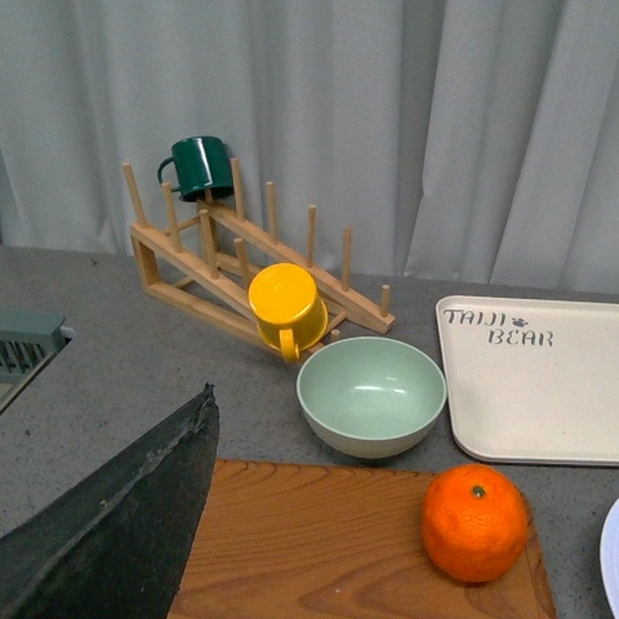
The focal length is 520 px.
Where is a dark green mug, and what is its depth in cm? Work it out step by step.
Position in the image: (200, 167)
Edge pixels: (190, 138), (198, 200)
Apparent span = √((198 − 190)² + (200 − 138)²) = 63 px
Physical span ≈ 7.7 cm
Depth = focal length × physical span / apparent span = 520 × 7.7 / 63 = 63.6 cm
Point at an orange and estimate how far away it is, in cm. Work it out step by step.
Position in the image: (475, 521)
Edge pixels: (476, 464), (476, 584)
Apparent span = 584 − 464 = 120 px
Physical span ≈ 7.8 cm
Depth = focal length × physical span / apparent span = 520 × 7.8 / 120 = 33.8 cm
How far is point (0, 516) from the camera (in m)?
0.394
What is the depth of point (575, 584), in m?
0.378
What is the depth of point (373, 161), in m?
0.652
